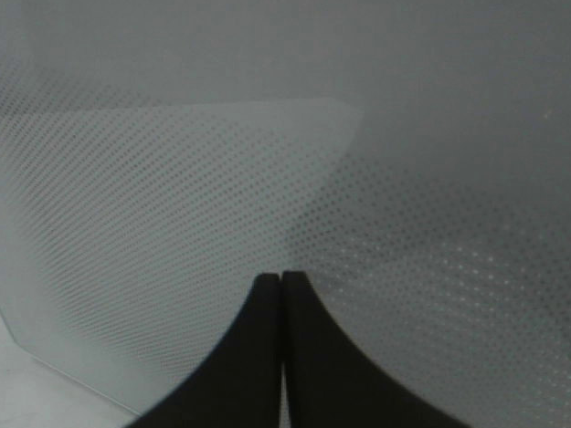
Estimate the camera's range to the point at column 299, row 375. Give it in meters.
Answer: 0.075 m
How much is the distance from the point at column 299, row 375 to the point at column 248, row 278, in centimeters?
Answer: 9.8 cm
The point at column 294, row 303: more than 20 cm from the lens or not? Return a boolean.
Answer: false
